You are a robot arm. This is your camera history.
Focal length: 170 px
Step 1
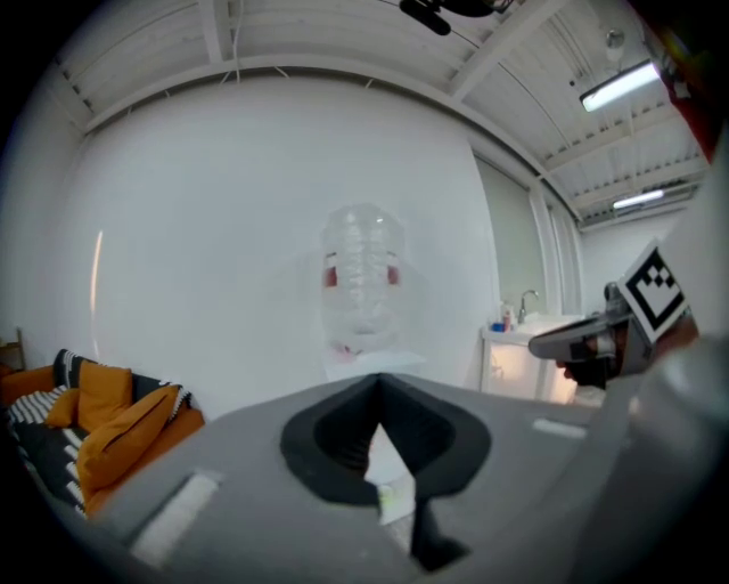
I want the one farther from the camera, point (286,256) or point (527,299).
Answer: point (527,299)
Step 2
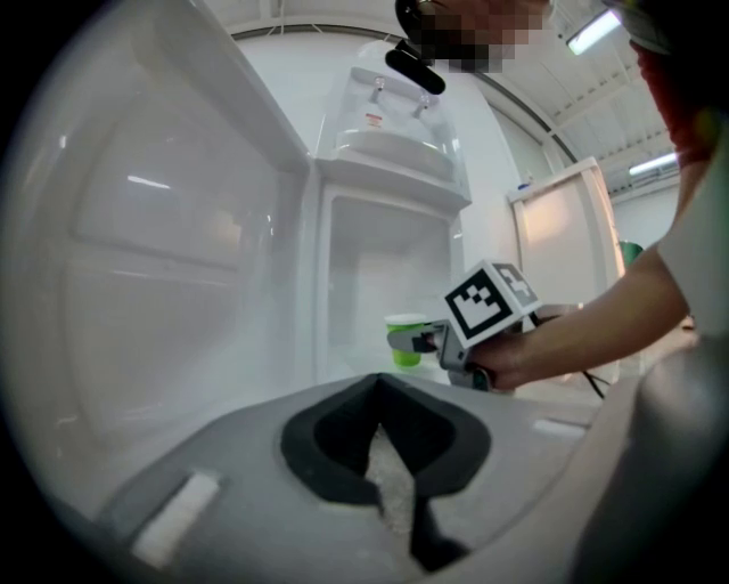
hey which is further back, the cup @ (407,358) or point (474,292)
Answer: the cup @ (407,358)
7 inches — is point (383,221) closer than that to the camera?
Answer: no
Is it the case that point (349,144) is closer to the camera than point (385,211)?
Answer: yes
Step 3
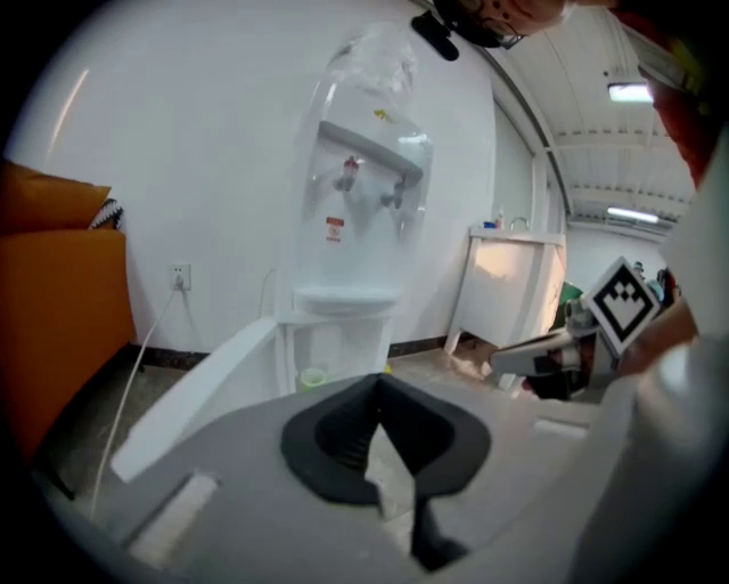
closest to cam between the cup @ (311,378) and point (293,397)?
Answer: point (293,397)
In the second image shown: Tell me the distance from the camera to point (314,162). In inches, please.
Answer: roughly 7.9 inches
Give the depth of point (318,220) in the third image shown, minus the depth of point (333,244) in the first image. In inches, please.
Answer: -9.1 inches
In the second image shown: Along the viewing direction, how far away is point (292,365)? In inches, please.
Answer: roughly 6.9 inches
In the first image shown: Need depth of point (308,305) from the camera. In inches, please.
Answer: roughly 29.3 inches
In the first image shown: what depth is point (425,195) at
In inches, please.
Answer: roughly 39.3 inches
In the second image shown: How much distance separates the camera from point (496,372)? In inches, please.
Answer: roughly 5.7 inches
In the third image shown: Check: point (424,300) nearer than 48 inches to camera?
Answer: yes
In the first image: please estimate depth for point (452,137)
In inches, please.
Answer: roughly 46.2 inches
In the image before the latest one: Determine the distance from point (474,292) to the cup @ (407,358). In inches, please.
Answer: roughly 5.6 inches
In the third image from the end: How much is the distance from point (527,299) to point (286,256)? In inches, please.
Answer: roughly 83.7 inches
